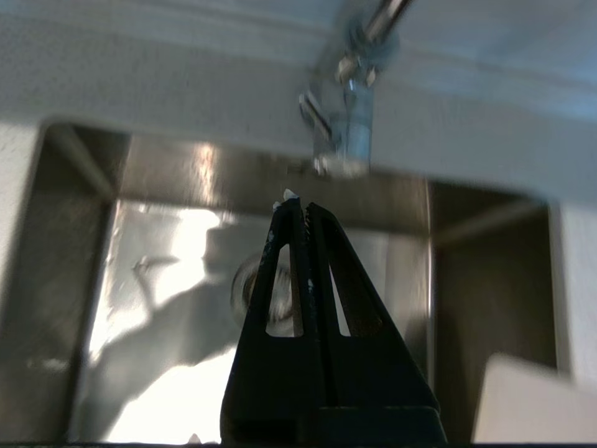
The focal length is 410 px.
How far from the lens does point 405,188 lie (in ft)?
1.648

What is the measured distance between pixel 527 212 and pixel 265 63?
339mm

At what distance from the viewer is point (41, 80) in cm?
37.3

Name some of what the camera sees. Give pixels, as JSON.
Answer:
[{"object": "thin side lever", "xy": [314, 115]}]

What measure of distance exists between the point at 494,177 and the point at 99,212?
0.489m

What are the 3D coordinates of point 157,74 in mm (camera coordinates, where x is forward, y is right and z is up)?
(404, -143, 151)

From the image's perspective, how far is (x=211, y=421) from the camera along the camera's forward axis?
53.5 cm

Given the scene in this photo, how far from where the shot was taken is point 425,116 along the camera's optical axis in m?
0.470

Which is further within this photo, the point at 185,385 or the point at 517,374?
the point at 185,385

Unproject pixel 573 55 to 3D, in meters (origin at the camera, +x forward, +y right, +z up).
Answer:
(0.428, 0.274, 0.168)

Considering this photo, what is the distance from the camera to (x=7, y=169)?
0.348 metres

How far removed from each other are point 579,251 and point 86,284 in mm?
584

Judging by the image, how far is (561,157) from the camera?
1.640 feet

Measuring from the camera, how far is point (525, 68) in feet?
1.472

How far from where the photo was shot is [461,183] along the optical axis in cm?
47.5

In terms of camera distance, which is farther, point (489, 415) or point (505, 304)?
point (505, 304)

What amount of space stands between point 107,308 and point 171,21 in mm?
363
